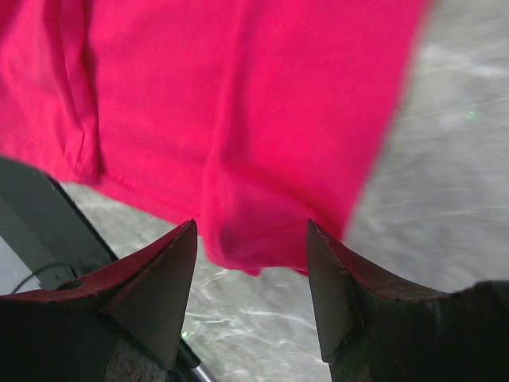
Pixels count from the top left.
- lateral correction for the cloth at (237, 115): Left 7 mm
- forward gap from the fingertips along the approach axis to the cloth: 47 mm
